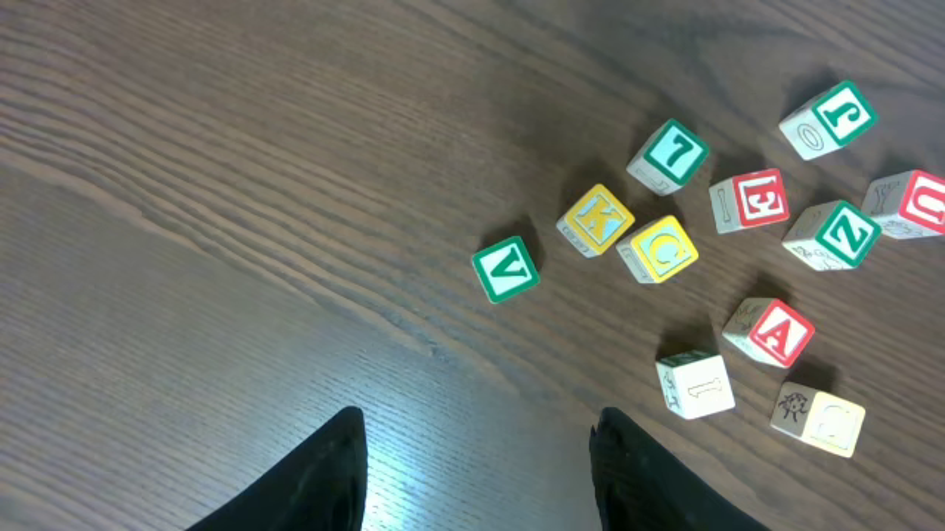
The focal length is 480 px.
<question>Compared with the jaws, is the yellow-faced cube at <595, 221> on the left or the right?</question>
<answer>right</answer>
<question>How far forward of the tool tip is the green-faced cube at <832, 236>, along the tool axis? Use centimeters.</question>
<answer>18.1</answer>
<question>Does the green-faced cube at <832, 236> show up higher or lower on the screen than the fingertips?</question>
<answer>higher</answer>
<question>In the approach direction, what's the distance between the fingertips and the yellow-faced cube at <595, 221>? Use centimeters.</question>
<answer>18.4</answer>
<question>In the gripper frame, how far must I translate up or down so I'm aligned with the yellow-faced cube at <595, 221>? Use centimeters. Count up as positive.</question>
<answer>-2.5</answer>
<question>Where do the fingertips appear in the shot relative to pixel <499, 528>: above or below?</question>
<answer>above</answer>
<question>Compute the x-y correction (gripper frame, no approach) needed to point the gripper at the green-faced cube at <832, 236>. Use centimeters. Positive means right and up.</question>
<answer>[20.4, -3.2]</answer>
